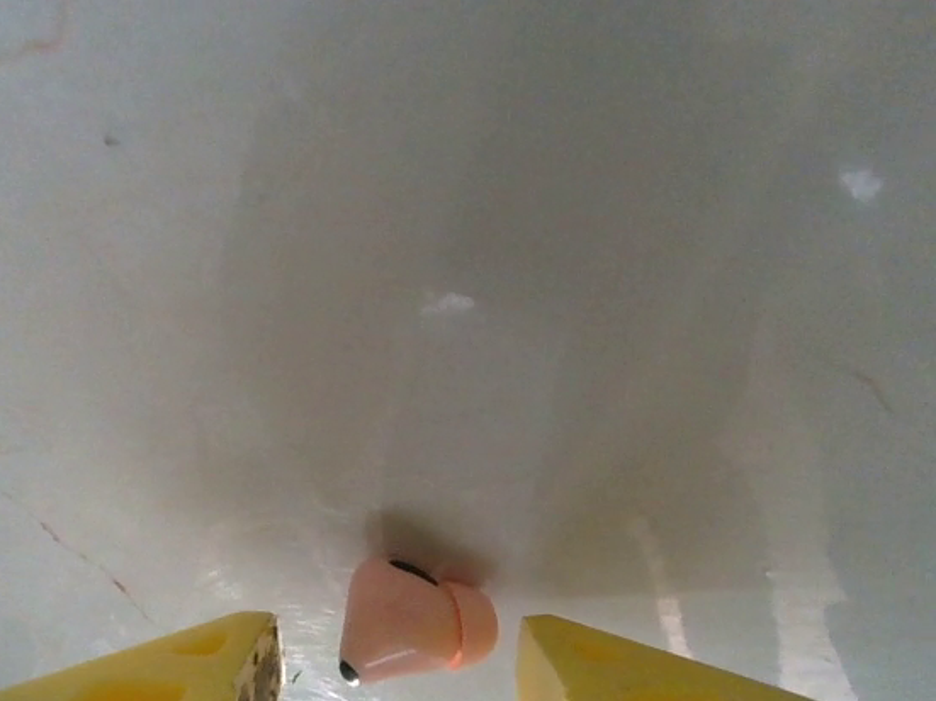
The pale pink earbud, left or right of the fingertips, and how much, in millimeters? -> right 2
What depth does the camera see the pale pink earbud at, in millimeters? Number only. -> 88
